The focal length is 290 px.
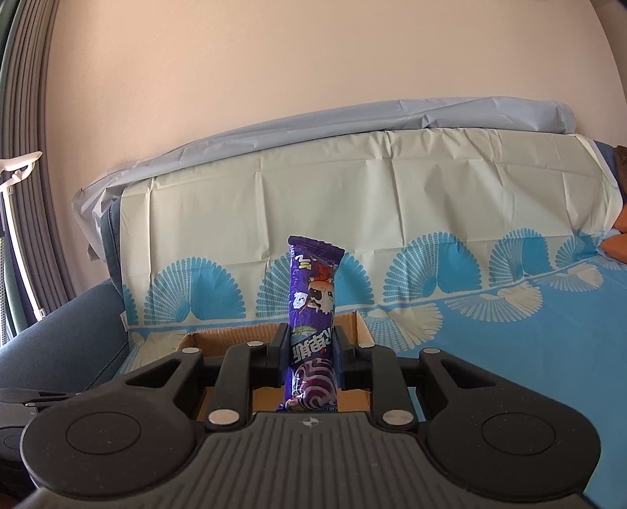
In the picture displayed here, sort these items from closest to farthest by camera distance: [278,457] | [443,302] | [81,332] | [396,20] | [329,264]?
[278,457] < [329,264] < [81,332] < [443,302] < [396,20]

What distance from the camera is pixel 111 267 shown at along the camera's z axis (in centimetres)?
66.2

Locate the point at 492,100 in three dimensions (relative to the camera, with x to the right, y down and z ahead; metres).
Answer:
(0.579, -0.505, 0.731)

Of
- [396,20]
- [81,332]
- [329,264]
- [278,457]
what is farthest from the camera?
[396,20]

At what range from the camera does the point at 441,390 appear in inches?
2.56

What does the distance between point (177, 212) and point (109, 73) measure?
0.677 m

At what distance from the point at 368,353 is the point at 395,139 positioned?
0.698 m

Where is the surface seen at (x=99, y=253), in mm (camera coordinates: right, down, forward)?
(-615, -7, 686)

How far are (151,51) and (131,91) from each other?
0.519 feet

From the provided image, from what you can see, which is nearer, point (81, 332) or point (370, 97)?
point (81, 332)

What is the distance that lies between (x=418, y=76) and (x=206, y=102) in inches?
26.12

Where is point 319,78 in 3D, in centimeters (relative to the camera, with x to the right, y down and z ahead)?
(1.9, -52.5, 77.0)

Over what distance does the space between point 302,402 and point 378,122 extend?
0.730m

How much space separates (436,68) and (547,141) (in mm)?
436

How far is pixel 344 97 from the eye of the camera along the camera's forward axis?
78.4 centimetres

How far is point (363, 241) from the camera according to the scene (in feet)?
2.248

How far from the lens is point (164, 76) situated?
743mm

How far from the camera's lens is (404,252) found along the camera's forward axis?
67.2 centimetres

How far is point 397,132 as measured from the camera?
2.258 ft

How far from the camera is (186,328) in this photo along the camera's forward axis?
0.645 meters

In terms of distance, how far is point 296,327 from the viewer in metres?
0.133

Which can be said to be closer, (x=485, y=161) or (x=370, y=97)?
(x=485, y=161)
